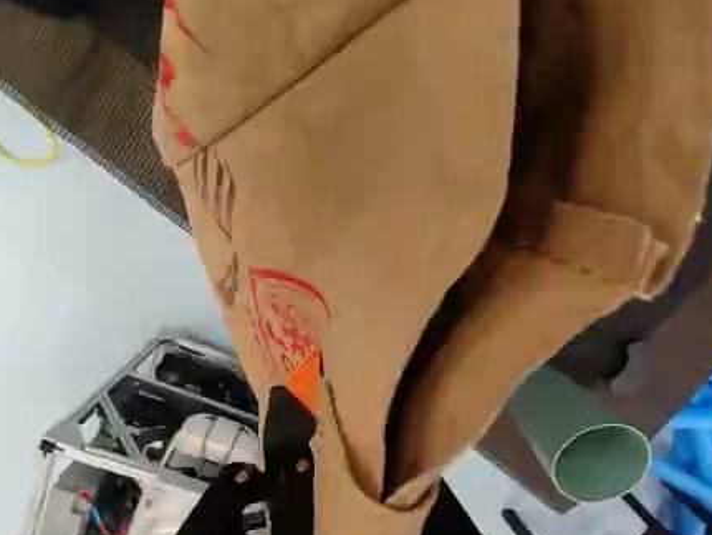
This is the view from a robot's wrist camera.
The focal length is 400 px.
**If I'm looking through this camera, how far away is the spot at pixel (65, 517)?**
640 millimeters

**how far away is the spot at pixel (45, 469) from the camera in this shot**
526 millimeters

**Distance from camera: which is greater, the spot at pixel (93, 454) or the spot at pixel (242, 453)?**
The spot at pixel (242, 453)

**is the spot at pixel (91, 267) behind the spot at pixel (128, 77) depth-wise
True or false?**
True

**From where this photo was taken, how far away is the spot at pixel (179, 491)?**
545 millimeters

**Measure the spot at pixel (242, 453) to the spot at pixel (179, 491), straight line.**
162 millimeters

